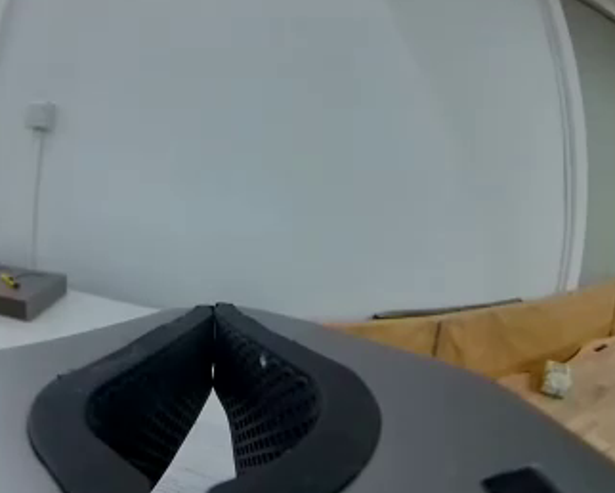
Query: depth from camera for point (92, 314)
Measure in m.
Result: 0.534
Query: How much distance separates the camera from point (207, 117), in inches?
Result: 27.3
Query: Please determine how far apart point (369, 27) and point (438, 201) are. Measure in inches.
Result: 22.2
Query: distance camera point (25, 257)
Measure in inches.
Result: 25.9
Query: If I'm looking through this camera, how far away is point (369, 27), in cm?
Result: 74.1
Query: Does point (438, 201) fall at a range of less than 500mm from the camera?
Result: no
